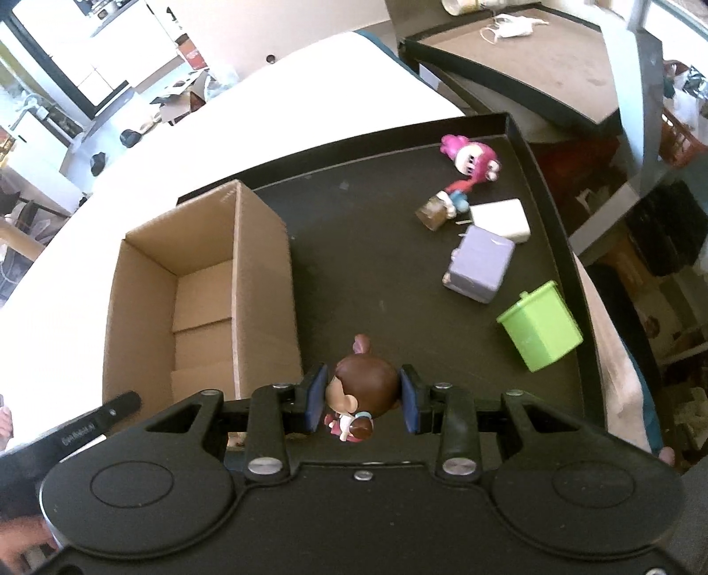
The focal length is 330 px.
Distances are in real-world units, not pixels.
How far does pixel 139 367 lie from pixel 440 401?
0.274 metres

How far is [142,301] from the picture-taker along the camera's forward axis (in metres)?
0.265

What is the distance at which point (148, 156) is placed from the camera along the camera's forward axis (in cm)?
49.4

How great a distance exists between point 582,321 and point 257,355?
0.236 meters

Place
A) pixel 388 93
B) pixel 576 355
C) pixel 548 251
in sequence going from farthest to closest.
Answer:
1. pixel 388 93
2. pixel 548 251
3. pixel 576 355

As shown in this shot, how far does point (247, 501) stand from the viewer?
46 mm

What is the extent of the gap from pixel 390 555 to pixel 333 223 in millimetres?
306

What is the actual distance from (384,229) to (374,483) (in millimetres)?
268

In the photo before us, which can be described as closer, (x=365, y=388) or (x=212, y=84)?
(x=365, y=388)

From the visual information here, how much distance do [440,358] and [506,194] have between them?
0.166 meters

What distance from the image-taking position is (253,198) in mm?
245

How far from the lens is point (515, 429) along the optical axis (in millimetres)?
68

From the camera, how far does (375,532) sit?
0.134 feet

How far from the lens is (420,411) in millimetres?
91

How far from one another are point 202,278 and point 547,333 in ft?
1.034

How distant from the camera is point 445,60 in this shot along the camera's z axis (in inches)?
15.42

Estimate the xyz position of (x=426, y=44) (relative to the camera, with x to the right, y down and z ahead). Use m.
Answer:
(0.107, -0.421, 0.437)

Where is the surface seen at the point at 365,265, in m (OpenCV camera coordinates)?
(0.002, -0.024, 0.296)

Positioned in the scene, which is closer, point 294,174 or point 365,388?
point 365,388

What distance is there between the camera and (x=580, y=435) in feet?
0.188

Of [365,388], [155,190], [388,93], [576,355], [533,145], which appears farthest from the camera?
[155,190]

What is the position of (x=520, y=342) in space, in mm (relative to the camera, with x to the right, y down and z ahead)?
(111, 36, 214)

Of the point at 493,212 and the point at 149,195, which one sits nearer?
the point at 493,212
